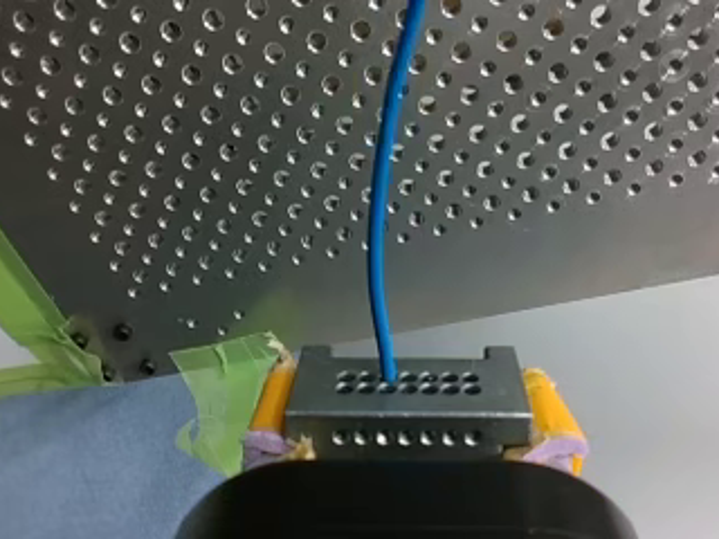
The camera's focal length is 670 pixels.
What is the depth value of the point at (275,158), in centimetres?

33.9 centimetres

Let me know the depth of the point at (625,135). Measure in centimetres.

31.9 centimetres

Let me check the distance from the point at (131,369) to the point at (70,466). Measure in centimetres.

16.3 centimetres

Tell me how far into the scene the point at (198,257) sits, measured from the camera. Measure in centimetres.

38.1 centimetres

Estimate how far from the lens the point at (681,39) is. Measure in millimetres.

291 millimetres

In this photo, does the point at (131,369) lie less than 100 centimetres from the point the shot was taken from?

yes

